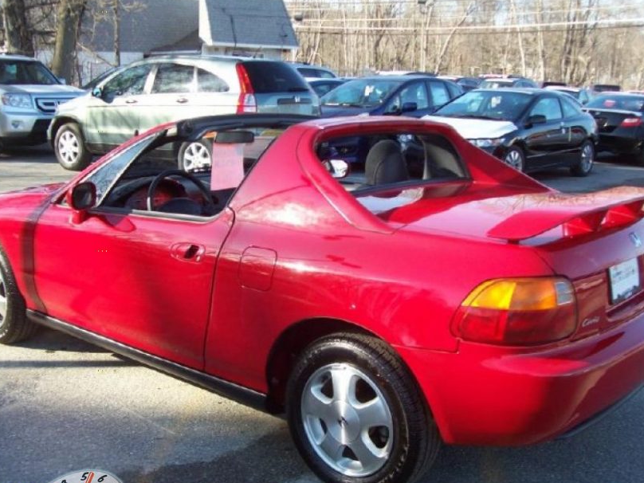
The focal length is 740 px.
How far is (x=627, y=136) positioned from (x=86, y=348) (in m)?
14.4

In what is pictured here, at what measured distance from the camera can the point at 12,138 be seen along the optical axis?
13.9m

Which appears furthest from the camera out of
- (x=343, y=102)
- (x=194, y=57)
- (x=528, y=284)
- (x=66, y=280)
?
(x=343, y=102)

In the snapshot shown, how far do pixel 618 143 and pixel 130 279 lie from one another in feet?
48.7

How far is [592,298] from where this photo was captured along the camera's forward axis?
9.40 ft

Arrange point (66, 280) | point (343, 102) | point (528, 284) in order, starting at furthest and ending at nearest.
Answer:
point (343, 102) > point (66, 280) > point (528, 284)

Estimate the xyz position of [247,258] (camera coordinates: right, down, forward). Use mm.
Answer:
(-326, 75, 3249)

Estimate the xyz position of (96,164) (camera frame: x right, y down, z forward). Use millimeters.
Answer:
(-1298, -441, 4283)

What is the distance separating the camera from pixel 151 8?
41258mm

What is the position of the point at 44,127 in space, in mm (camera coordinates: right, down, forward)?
(-5252, -2146, 14117)

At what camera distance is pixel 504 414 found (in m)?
2.70

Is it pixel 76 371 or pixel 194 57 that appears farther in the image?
pixel 194 57

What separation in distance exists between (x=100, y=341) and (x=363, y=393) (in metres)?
1.73

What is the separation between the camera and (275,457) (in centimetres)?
342

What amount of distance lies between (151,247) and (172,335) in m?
0.44

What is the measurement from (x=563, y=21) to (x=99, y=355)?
53734 millimetres

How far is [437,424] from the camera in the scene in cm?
285

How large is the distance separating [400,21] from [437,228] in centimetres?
5524

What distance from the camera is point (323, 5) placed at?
2091 inches

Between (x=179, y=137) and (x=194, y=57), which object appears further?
(x=194, y=57)

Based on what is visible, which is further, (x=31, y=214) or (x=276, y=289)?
(x=31, y=214)

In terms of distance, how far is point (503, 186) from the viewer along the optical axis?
4075 millimetres

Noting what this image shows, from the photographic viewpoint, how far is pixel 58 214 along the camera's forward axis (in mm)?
4214
